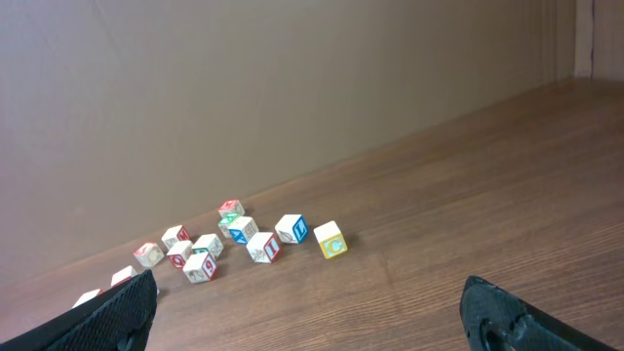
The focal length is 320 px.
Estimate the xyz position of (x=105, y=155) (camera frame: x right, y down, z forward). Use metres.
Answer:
(-0.385, -0.037, 0.595)

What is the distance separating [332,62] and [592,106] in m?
0.410

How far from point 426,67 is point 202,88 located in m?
0.409

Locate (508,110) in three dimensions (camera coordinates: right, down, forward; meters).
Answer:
(0.361, -0.116, 0.568)

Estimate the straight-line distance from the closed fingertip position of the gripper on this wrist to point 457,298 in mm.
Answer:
242

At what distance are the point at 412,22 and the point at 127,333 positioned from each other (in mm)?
601

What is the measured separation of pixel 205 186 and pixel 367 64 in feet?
1.283

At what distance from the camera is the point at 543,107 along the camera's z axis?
1.731 ft

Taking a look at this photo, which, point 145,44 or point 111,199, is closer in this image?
point 145,44

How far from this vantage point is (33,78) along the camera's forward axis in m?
0.532

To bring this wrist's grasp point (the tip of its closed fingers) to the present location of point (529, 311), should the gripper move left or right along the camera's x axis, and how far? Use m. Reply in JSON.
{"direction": "right", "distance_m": 0.049}

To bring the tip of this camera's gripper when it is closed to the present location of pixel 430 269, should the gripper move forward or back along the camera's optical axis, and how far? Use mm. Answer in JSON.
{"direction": "forward", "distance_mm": 226}

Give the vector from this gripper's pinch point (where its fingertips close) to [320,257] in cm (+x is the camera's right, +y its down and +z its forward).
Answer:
(1.4, 7.0, 30.5)

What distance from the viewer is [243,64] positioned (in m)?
0.552

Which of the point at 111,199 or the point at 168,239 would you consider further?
the point at 111,199

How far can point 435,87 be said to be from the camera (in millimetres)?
594

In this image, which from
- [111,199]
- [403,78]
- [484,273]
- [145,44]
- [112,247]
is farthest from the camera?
[112,247]

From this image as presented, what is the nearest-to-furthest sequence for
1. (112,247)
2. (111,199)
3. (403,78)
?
(403,78)
(111,199)
(112,247)

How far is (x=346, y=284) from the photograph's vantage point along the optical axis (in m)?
0.345

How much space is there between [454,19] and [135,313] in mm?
636

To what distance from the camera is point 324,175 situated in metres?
0.606

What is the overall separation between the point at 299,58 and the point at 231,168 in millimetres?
246

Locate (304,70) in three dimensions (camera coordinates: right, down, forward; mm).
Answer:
(-8, -186, 564)

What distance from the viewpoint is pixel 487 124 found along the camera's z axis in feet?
1.793

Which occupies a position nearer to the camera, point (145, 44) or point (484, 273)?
point (484, 273)

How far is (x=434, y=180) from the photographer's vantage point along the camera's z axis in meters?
0.457

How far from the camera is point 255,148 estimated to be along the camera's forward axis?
0.616m
